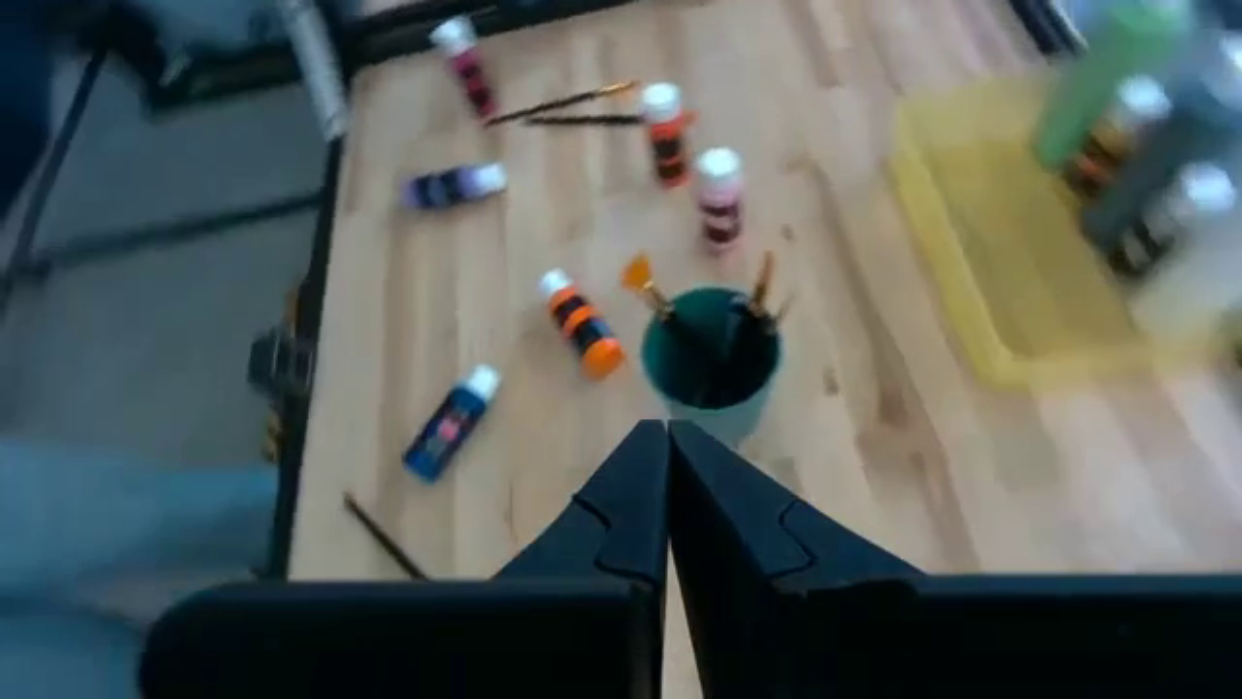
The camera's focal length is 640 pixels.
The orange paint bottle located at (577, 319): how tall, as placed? 1.3 inches.
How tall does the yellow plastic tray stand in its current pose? 2.5 inches.
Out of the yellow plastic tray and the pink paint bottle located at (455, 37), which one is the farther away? The pink paint bottle.
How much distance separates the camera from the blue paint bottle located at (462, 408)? 19.7 inches.
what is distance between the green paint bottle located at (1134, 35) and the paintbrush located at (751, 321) 13.1 inches.
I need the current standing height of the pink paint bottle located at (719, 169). 3.9 inches.
